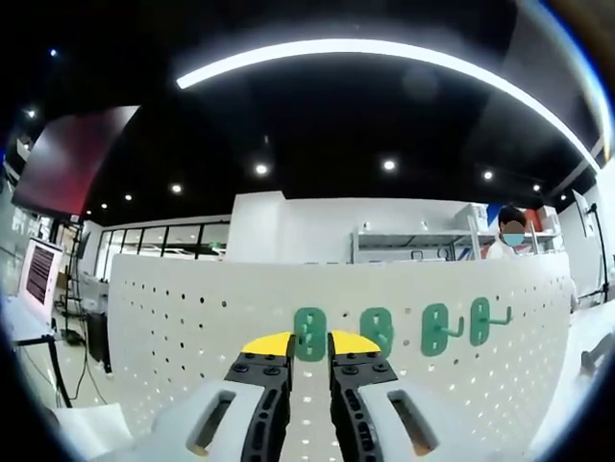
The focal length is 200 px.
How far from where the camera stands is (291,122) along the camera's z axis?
83.48 inches

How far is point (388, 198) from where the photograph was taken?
9.526 ft

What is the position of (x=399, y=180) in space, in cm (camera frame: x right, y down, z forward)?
(132.4, -86.4, 275.2)

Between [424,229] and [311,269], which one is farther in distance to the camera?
[424,229]

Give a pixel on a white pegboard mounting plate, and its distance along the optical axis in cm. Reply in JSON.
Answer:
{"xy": [193, 326], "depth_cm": 15.9}

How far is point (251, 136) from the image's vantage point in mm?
2296

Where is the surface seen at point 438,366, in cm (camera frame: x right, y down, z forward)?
(10.7, 10.7, 11.9)

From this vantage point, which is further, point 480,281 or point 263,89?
point 263,89

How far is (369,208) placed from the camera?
2.807 metres

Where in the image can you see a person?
[514, 240]

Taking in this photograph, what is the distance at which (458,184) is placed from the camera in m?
2.600

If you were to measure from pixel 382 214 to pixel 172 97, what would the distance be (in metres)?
3.230

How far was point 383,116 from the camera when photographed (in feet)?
6.290

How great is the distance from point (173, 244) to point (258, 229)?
95.19 inches

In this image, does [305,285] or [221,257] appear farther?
[221,257]

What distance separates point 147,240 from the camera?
3.778 m

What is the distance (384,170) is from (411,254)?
122.2 cm

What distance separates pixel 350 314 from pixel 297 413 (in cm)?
10.1

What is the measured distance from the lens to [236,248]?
8.486 feet
